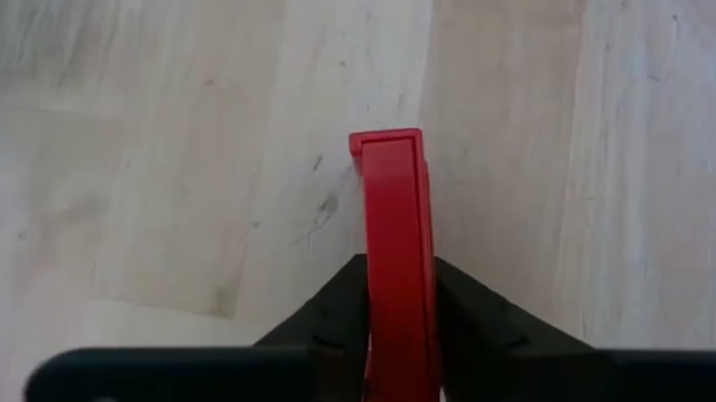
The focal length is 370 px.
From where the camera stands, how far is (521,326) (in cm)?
6.4

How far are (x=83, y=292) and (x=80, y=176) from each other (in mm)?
37

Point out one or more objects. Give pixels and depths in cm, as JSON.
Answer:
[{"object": "red block", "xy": [397, 251], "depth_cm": 8.1}]

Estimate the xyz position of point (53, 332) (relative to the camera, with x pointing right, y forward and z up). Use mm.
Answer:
(-96, 116, -41)

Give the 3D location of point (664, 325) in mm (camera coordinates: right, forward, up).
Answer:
(90, 108, -37)

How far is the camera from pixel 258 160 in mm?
117

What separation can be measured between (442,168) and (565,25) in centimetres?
6.1

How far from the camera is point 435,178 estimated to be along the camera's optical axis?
115 millimetres

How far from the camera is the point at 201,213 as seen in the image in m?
0.12

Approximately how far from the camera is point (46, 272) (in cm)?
11.7

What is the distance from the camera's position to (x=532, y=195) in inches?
4.44

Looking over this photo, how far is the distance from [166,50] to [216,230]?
0.06m

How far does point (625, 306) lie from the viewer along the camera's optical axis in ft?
0.36

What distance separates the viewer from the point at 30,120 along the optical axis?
0.399 ft

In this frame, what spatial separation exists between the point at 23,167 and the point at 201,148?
0.195 feet
